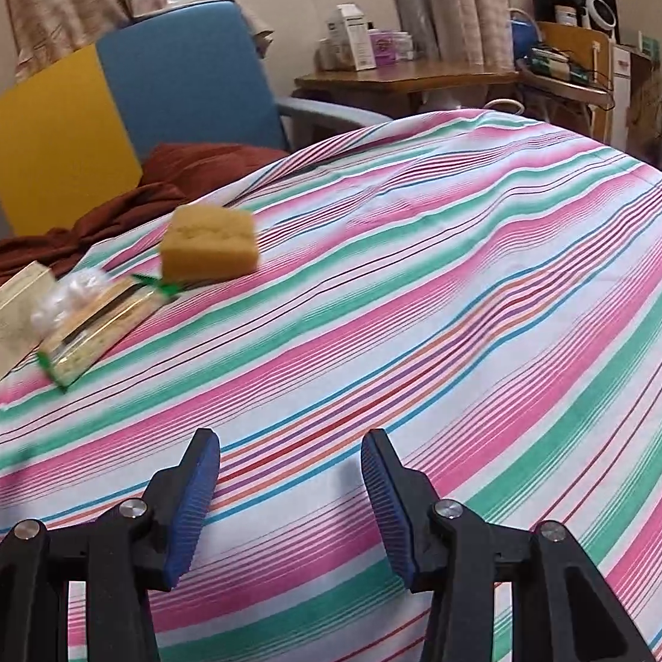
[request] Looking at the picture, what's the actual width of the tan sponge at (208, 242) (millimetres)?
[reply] 68 millimetres
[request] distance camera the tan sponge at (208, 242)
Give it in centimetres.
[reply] Looks like 24.5 centimetres.
